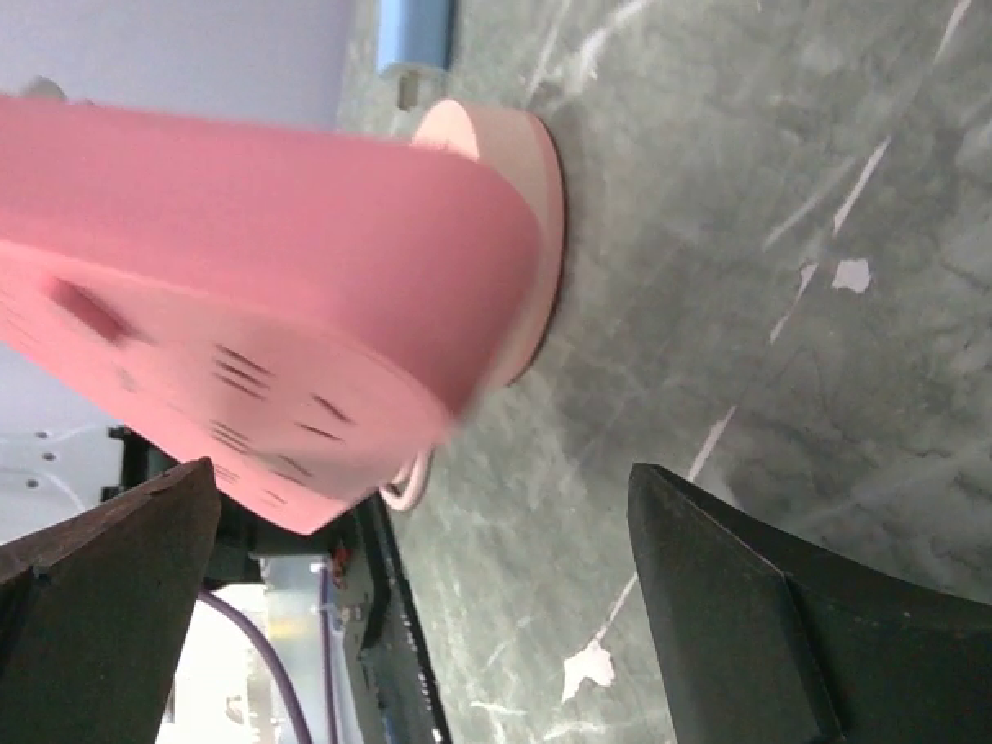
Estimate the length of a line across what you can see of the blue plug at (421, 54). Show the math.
True size ~ 3.5 cm
Edge pixels: (378, 51), (450, 56)
Size in pixels = sqrt((450 - 378)**2 + (56 - 51)**2) = 72 px
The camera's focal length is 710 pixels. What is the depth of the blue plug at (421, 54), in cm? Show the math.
Depth = focal length * true size / size in pixels = 710 * 3.5 / 72 = 34.5 cm
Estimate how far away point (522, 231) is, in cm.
9.0
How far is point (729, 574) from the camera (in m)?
0.096
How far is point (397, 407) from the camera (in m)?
0.092
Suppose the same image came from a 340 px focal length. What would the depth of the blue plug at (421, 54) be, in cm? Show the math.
Depth = focal length * true size / size in pixels = 340 * 3.5 / 72 = 16.5 cm
